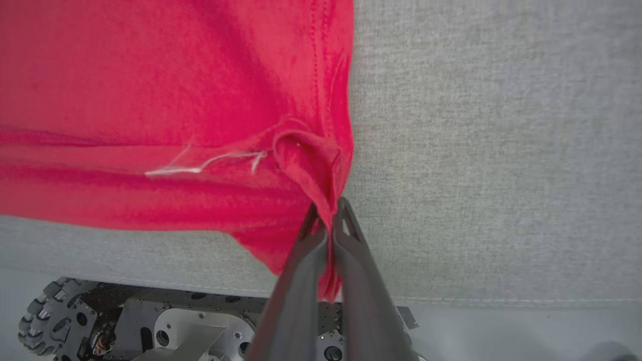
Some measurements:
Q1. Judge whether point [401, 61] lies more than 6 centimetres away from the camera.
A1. yes

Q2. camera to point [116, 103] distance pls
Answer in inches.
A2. around 4.8 inches

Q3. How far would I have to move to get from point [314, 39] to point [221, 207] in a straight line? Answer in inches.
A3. around 3.6 inches

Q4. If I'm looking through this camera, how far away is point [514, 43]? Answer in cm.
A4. around 10.2 centimetres

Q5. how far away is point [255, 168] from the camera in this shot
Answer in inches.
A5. around 4.7 inches

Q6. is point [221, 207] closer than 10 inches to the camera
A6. yes

